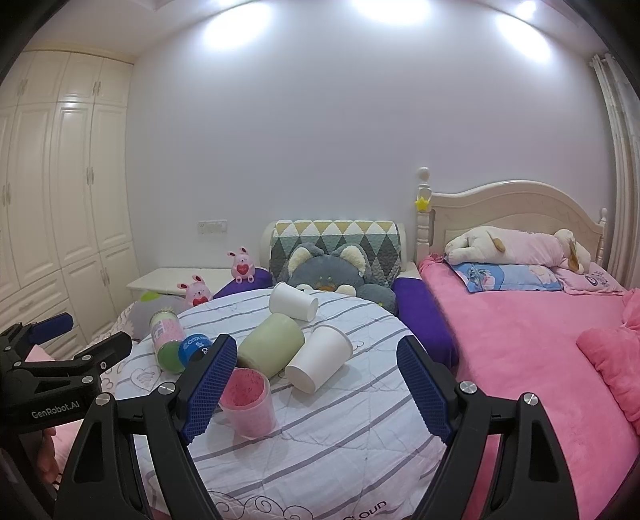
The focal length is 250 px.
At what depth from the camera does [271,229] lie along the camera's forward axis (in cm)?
131.5

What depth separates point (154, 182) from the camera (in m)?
1.495

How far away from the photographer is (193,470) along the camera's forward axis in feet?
0.150

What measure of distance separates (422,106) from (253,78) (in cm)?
101.0

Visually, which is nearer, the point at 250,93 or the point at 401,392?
the point at 401,392

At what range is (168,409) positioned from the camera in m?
0.064

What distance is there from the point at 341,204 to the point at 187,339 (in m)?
1.134

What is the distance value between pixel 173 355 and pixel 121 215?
1.988 m

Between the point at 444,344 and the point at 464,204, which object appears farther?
the point at 464,204

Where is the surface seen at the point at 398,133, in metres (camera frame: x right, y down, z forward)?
(0.439, -0.744, 1.102)

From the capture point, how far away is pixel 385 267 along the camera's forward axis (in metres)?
1.141

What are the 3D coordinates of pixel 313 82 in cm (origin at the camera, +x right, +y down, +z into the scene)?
(-1.3, -107.6, 108.2)

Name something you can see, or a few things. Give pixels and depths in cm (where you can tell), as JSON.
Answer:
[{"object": "grey cat cushion", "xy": [328, 272], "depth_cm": 107.6}, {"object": "pink cup", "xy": [250, 400]}, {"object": "pale green cup", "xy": [272, 350], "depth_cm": 33.7}, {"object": "white paper cup", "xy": [320, 360], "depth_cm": 31.4}, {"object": "pink bed", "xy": [520, 340], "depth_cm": 54.2}]

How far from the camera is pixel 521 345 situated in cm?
52.0

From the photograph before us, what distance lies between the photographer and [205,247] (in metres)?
1.589

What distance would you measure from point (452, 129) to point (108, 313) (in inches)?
105.74

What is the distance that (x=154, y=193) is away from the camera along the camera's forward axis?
152.6 centimetres

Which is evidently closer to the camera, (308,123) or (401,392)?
(401,392)
